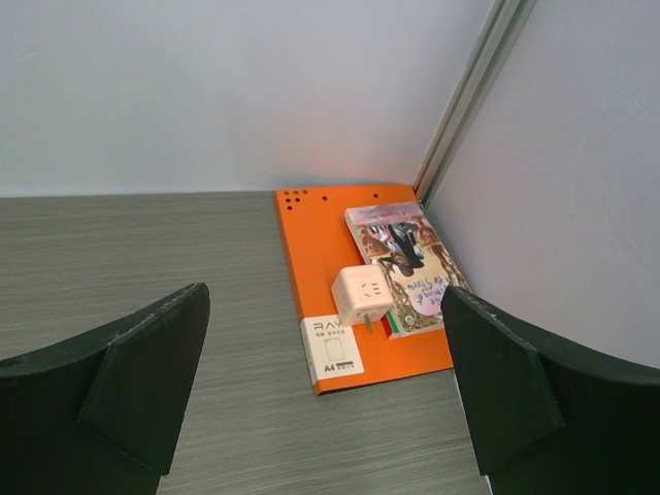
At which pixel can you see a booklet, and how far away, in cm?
(407,263), 56.1 cm

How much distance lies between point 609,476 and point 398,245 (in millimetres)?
514

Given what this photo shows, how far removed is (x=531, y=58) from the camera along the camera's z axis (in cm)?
44.5

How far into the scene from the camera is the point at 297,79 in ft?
1.655

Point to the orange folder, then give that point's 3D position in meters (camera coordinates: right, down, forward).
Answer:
[315,249], at (-0.023, 0.003, 0.576)

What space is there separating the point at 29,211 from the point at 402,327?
1.762 ft

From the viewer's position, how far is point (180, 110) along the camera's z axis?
515 millimetres

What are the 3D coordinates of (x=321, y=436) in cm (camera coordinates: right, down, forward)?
(-1.2, 21.2, 44.9)

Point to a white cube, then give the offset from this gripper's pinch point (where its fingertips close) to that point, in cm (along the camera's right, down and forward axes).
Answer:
(361, 295), offset (3.8, 4.0, 33.3)

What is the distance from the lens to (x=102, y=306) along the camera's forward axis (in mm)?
497

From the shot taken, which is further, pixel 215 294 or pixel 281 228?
pixel 281 228

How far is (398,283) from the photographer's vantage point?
0.535 meters

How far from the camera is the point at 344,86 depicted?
0.523 meters

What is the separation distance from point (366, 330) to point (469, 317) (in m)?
0.405

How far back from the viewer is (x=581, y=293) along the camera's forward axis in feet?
1.278

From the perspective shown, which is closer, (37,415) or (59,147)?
(37,415)

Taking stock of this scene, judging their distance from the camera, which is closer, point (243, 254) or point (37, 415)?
point (37, 415)

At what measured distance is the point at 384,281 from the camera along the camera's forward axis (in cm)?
50.3

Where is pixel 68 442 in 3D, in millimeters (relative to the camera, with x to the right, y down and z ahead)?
(-47, 35, 72)

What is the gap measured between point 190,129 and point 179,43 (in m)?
0.117
